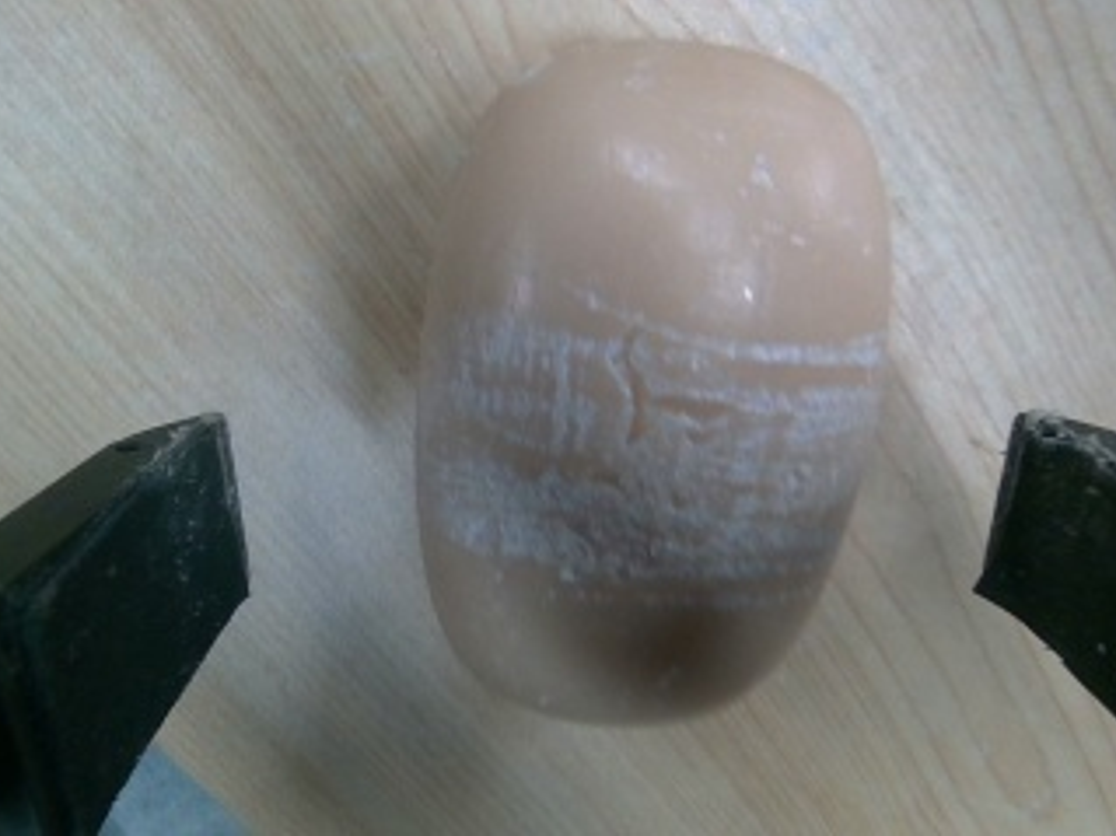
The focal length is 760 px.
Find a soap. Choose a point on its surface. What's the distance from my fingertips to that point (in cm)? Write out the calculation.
Where the fingertips would meet: pixel (632, 460), depth ≈ 11.2 cm
Soap: pixel (652, 348), depth ≈ 7.2 cm
Ahead = object depth − fingertip depth = 7.2 − 11.2 = -4.0 cm
Right of the fingertips ≈ -0.1 cm
Down from the fingertips ≈ -1.3 cm
Distance = √(ahead² + right² + down²) = √((-4.0)² + (-0.1)² + (-1.3)²) = 4.2 cm
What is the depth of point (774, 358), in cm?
8.3
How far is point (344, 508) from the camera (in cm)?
12.2
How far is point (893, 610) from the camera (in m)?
0.126
